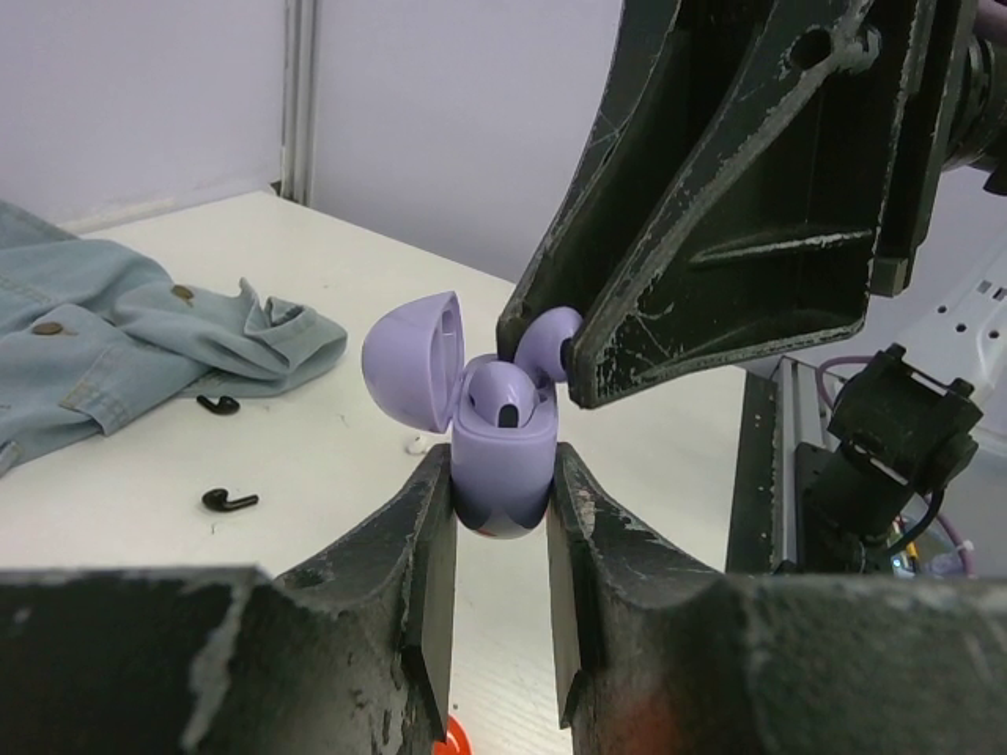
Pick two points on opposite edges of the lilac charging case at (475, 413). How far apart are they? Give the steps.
Actual span ≈ 3.5 cm
Edges: (370, 394), (558, 428)
Apparent span = √((558 - 370)² + (428 - 394)²) = 191 px
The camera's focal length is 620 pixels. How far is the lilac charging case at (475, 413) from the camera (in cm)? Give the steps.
Distance = focal length × actual span / apparent span = 620 × 3.5 / 191 = 11.4 cm
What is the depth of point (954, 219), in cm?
64.9
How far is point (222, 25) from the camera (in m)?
0.706
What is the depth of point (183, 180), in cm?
74.2
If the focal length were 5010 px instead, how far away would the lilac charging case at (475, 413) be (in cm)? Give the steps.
Distance = focal length × actual span / apparent span = 5010 × 3.5 / 191 = 91.8 cm
